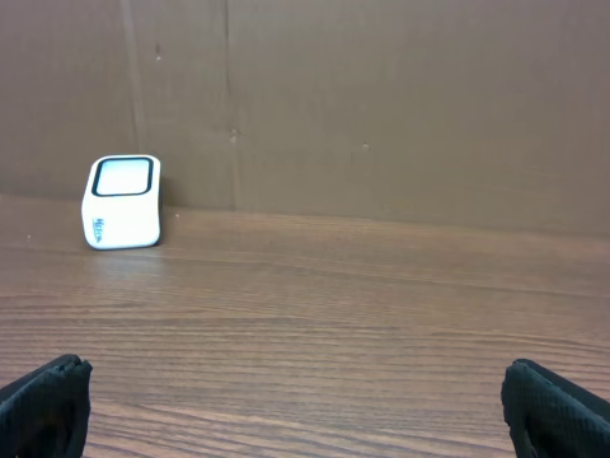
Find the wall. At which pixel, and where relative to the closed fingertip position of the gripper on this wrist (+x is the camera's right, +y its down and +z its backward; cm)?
(413, 103), offset (14.6, -20.3, -45.7)

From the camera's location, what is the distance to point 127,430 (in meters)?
0.289

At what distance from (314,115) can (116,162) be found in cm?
27.9

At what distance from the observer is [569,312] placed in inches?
17.08

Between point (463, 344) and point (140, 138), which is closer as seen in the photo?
point (463, 344)

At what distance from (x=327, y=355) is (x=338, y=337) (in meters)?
0.028

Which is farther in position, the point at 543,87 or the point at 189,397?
the point at 543,87

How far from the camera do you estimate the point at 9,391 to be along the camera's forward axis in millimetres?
74

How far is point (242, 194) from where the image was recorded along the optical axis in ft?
2.099

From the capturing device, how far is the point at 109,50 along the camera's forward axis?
0.569m

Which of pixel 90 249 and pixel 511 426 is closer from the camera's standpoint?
pixel 511 426

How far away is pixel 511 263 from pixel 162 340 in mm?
424

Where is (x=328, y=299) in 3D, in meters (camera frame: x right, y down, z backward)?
(0.025, 0.075, -0.440)

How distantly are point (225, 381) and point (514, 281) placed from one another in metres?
0.352

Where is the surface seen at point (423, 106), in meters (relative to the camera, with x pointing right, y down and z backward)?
(0.160, -0.165, -0.552)

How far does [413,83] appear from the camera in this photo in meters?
0.541

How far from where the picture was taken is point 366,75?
0.544 metres

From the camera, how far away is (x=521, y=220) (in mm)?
606
